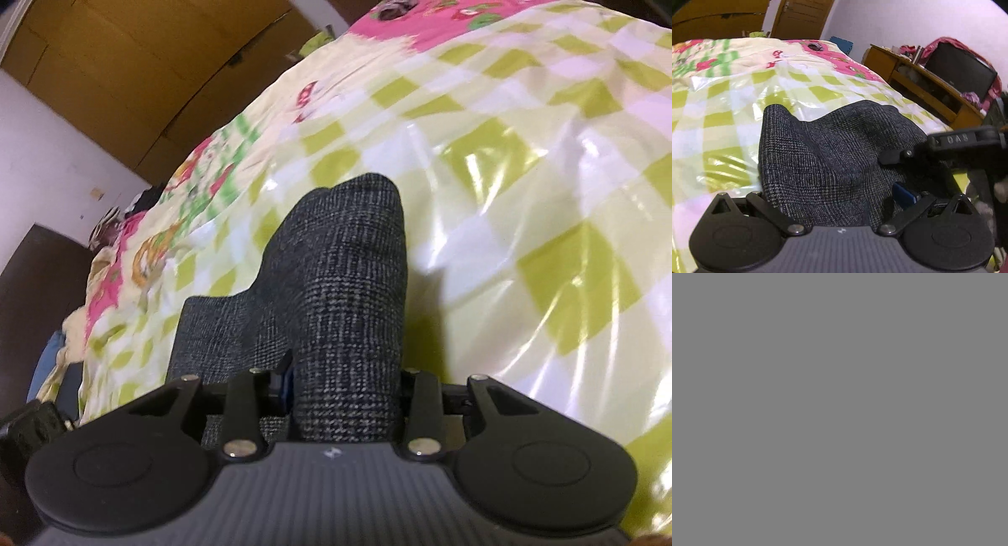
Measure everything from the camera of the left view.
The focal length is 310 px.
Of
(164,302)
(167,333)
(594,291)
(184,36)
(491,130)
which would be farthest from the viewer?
(184,36)

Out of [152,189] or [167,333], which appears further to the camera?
[152,189]

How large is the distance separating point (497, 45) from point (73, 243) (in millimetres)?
1798

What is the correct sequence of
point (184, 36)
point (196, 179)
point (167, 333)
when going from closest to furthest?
1. point (167, 333)
2. point (196, 179)
3. point (184, 36)

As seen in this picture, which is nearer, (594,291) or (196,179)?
(594,291)

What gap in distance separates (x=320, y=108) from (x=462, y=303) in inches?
15.08

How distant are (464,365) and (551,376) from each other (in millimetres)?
45

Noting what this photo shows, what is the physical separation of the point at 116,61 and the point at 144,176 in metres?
0.93

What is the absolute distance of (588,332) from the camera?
0.359 feet

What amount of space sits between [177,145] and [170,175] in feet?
0.85

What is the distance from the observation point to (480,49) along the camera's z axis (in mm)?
272

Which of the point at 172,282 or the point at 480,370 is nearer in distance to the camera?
the point at 480,370

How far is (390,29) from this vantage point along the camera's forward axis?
522 millimetres

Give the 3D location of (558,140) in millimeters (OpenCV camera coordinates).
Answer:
(149, -92, 148)

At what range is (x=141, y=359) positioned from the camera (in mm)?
465

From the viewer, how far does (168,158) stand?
1.90 m

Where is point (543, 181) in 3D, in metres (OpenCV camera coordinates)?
(0.127, -0.059, 0.148)

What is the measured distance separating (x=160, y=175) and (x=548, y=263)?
2.43 metres

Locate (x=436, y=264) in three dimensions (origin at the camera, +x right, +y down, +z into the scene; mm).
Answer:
(61, -9, 175)

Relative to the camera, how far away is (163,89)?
1531mm

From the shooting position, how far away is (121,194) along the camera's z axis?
5.765ft

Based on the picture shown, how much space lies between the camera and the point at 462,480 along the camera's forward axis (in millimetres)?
45

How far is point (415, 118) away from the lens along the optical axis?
257 mm
